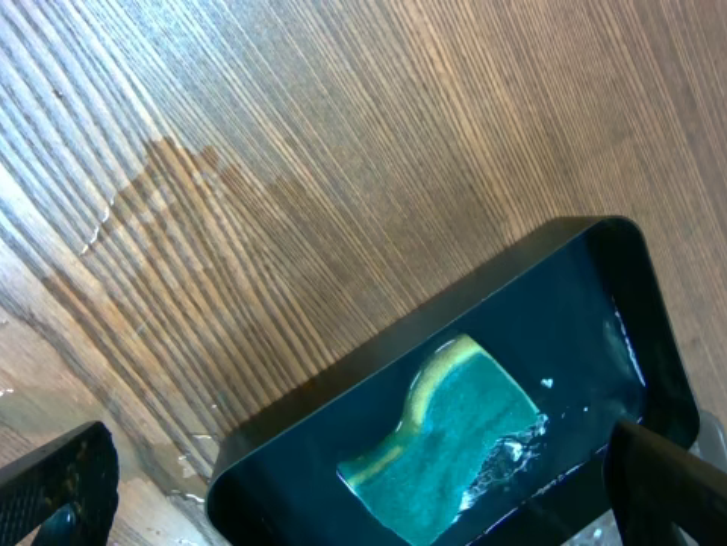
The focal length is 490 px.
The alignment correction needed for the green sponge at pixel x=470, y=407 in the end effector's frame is 6.1 cm right and 11.4 cm down.
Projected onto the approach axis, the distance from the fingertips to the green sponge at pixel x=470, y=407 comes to 14.2 cm.
